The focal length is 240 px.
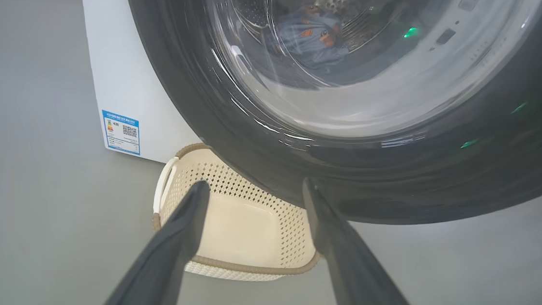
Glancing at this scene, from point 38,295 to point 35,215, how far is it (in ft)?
0.43

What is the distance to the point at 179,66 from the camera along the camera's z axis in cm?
30.0

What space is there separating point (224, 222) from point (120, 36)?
386mm

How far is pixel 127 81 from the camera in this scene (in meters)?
0.36

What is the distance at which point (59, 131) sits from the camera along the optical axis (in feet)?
1.58

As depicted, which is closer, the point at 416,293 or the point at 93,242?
the point at 93,242

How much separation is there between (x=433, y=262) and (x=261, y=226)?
1.649 feet

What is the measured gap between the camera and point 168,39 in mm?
283

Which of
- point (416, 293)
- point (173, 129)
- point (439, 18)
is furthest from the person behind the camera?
point (416, 293)

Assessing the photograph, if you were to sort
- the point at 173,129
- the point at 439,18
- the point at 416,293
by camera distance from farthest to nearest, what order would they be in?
the point at 416,293, the point at 173,129, the point at 439,18

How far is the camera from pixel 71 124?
0.51m

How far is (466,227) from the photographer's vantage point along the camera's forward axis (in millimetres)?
821

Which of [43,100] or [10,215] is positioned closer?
[10,215]

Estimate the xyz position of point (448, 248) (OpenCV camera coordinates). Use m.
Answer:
(0.532, 0.287, 0.717)

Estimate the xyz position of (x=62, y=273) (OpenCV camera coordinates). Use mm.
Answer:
(-323, 188, 343)

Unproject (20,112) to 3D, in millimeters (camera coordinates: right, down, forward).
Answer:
(-556, -89, 474)

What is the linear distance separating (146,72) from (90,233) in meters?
0.29

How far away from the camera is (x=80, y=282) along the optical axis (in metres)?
0.34

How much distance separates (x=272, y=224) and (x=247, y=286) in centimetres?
14.2

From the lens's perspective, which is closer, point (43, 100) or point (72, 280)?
point (72, 280)

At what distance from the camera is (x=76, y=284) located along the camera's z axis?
1.122ft

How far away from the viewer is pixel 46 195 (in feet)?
1.31

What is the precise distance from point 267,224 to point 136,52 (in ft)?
1.38
